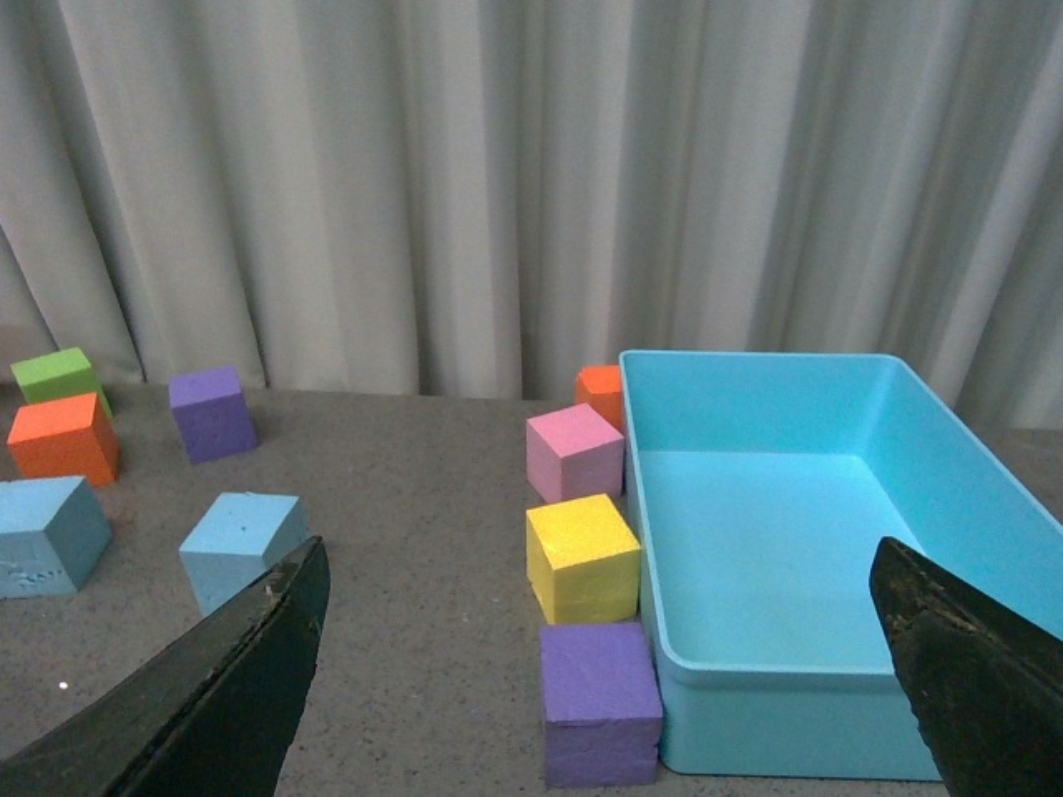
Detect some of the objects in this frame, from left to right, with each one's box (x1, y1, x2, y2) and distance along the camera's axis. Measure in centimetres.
- light blue block: [0, 477, 111, 599]; 44.7 cm
- gray curtain: [0, 0, 1063, 427]; 61.1 cm
- orange block: [7, 392, 120, 487]; 54.9 cm
- green block: [12, 347, 111, 417]; 63.0 cm
- purple block: [169, 365, 257, 463]; 58.9 cm
- light blue block: [179, 493, 307, 616]; 42.6 cm
- pink block: [527, 403, 625, 503]; 51.2 cm
- yellow block: [527, 495, 641, 624]; 40.9 cm
- purple block: [540, 623, 663, 787]; 32.5 cm
- orange block: [575, 365, 625, 433]; 59.7 cm
- blue plastic bin: [621, 350, 1063, 780]; 56.7 cm

